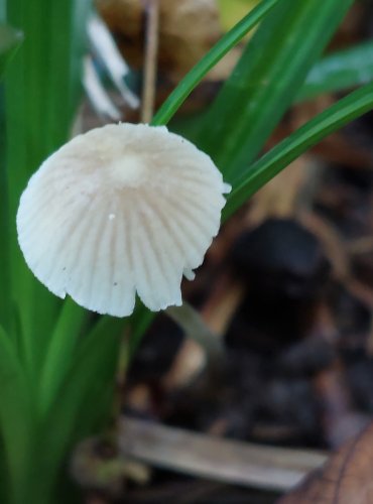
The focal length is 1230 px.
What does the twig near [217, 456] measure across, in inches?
0.2 in
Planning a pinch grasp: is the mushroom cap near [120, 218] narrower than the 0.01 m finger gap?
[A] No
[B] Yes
[A]
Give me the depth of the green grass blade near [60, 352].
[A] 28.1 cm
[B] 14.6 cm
[B]
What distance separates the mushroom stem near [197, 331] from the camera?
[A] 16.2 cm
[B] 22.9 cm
[A]
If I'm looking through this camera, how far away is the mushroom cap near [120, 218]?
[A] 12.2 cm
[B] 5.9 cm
[A]
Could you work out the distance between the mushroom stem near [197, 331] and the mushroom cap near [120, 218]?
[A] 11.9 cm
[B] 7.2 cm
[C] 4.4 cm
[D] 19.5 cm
[C]
